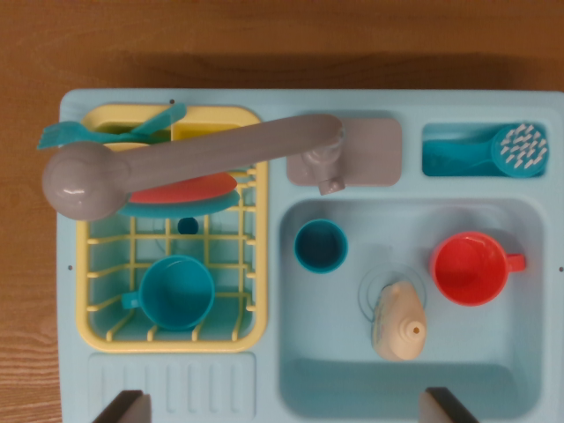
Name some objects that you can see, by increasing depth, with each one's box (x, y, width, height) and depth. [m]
1. grey toy faucet: [42, 115, 303, 105]; 0.209 m
2. teal plastic utensil: [118, 191, 122, 28]; 0.362 m
3. red plate: [129, 173, 108, 31]; 0.379 m
4. teal plastic utensil: [37, 103, 150, 47]; 0.381 m
5. beige toy bottle: [373, 281, 54, 80]; 0.382 m
6. teal plastic utensil: [423, 123, 126, 55]; 0.400 m
7. yellow dish rack: [76, 104, 192, 248]; 0.440 m
8. small teal cup: [294, 219, 54, 55]; 0.459 m
9. small teal cup: [122, 255, 93, 75]; 0.461 m
10. red cup: [430, 232, 95, 74]; 0.464 m
11. light blue toy sink: [57, 90, 507, 333]; 0.471 m

